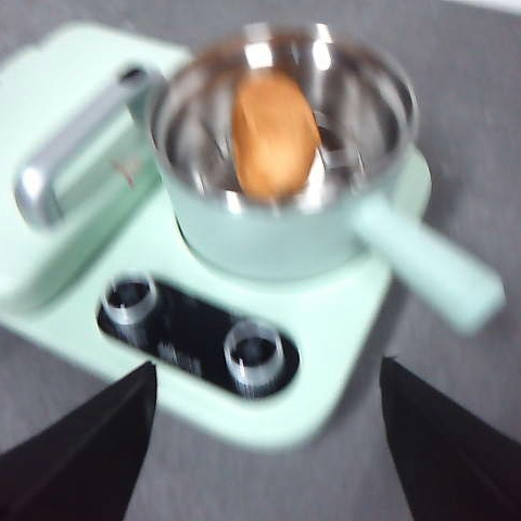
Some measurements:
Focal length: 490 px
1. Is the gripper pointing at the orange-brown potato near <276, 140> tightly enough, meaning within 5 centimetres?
yep
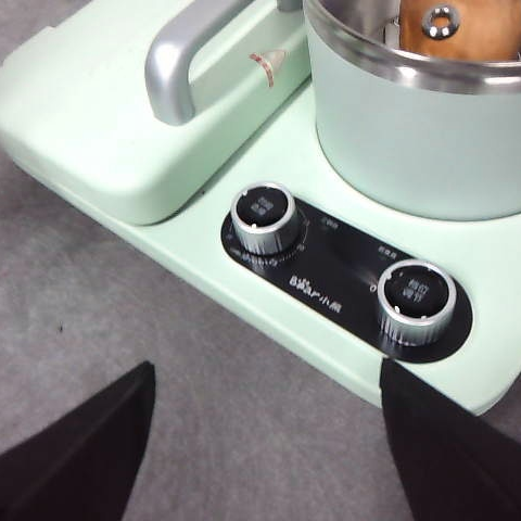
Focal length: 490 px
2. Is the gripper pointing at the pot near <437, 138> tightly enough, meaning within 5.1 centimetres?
nope
